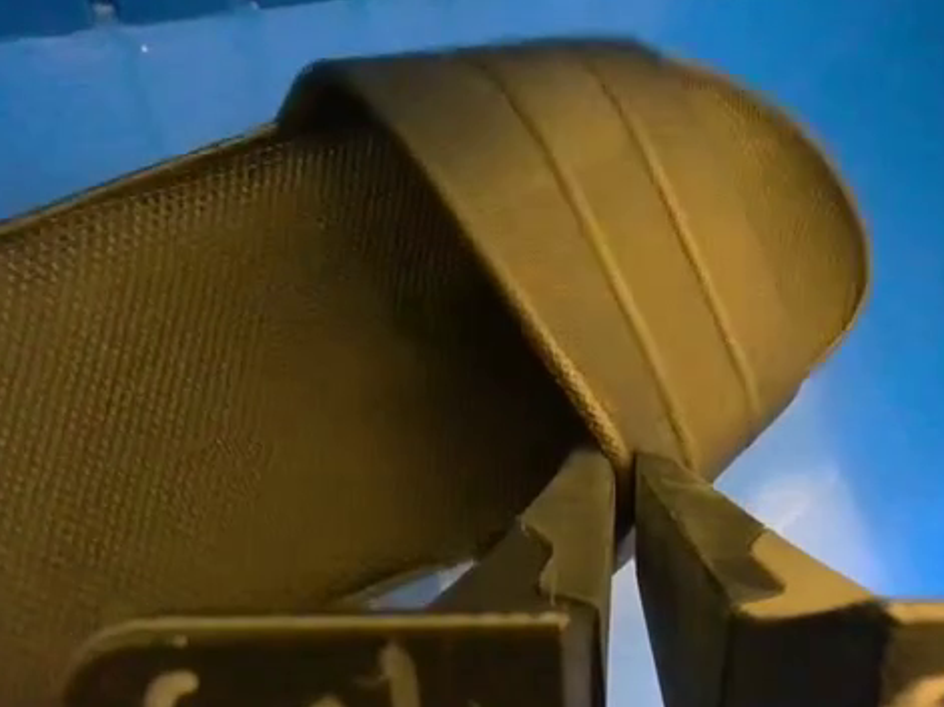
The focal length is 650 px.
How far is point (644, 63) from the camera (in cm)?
13.9
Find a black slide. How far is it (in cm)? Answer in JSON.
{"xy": [275, 361], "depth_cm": 12.5}
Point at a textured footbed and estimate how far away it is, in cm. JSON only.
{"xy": [243, 415], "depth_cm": 12.1}
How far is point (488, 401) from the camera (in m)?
0.138
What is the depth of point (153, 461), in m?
0.115
